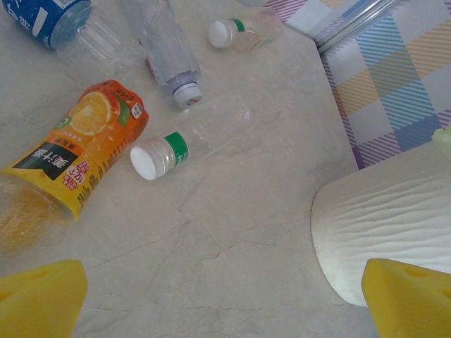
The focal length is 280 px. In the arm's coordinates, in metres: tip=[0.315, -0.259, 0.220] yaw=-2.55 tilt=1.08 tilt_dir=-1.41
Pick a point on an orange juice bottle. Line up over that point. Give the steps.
Orange juice bottle: pixel (46, 189)
Spot straight below the gripper: (77, 296)
Gap right in the image: about -0.049 m
Gap up in the image: about 0.064 m
Image right, in the arm's axes = (cos(yaw), sin(yaw)) = (cos(-2.55), sin(-2.55)) = (-0.830, -0.558)
Image up, in the arm's axes = (-sin(yaw), cos(yaw)) = (0.558, -0.830)
Move = gap right * image right + gap up * image up = -0.049 * (-0.830, -0.558) + 0.064 * (0.558, -0.830) = (0.076, -0.026) m
Goal = tip + move = (0.315, -0.259) + (0.076, -0.026) = (0.391, -0.285) m
Distance to move = sqrt(0.076^2 + (-0.026)^2) = 0.080 m
Already lined up (within 0.02 m)? 0.080 >= 0.02, so no
